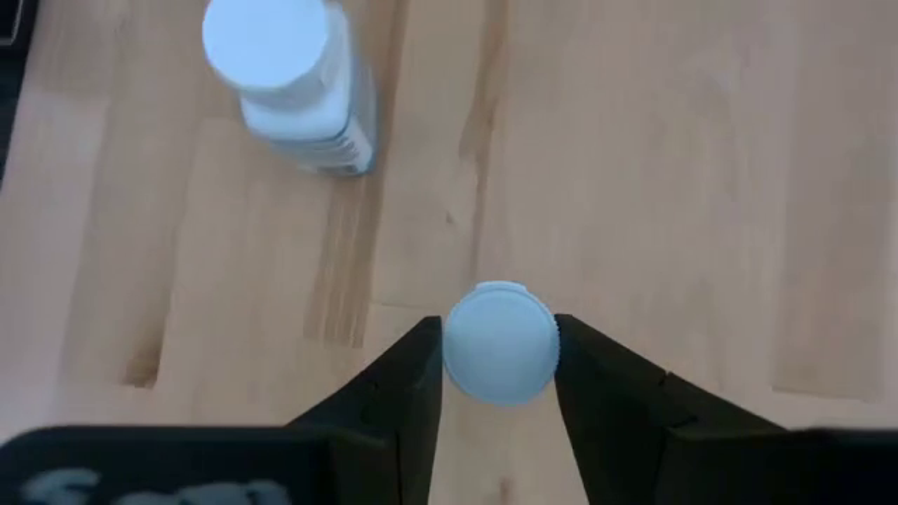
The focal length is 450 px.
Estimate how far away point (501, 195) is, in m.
0.212
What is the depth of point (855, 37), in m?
0.214
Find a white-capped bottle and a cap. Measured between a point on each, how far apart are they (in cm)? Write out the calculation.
White-capped bottle: at (282, 55), depth ≈ 13.4 cm
Cap: at (500, 328), depth ≈ 9.9 cm
Offset in the image plane ≈ 9.7 cm
Depth offset = 13.4 - 9.9 = 3.5 cm
Distance = √(offset in the image plane² + depth offset²) = √(9.7² + 3.5²) = 10.3 cm
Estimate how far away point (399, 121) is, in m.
0.215
